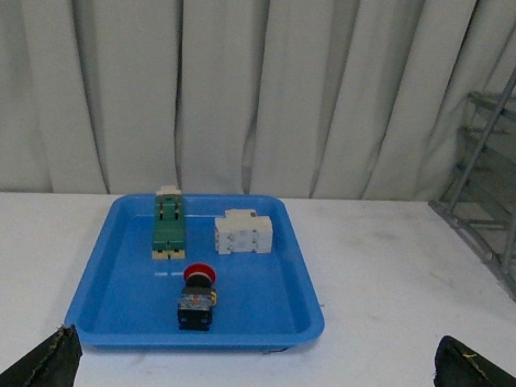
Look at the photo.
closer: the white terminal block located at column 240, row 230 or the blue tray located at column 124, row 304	the blue tray
